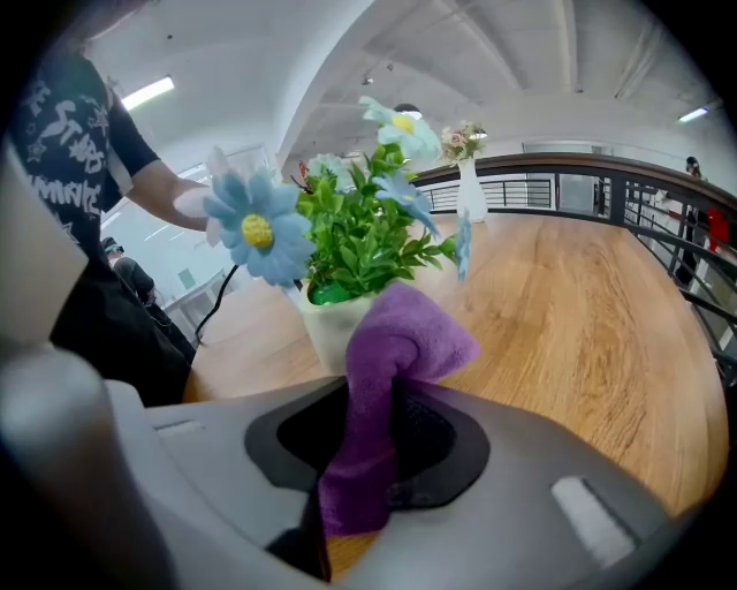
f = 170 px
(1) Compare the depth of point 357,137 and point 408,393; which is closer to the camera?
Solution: point 408,393
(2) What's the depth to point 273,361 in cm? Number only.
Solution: 19.1
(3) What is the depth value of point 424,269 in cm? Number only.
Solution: 29.9
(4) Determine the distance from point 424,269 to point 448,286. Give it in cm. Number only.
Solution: 7.5
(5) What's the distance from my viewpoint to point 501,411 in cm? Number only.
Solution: 5.4
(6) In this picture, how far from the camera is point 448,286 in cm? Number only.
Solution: 23.2
